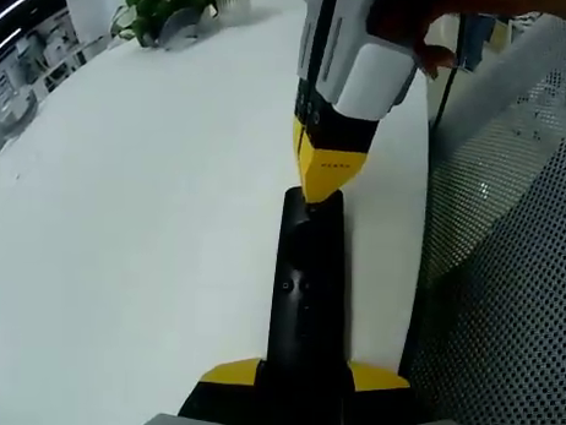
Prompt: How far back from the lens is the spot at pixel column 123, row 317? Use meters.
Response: 0.140 m

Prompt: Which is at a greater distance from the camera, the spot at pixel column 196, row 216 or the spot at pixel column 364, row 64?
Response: The spot at pixel column 196, row 216

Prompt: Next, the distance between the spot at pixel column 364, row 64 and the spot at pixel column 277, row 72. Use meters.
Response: 0.259 m

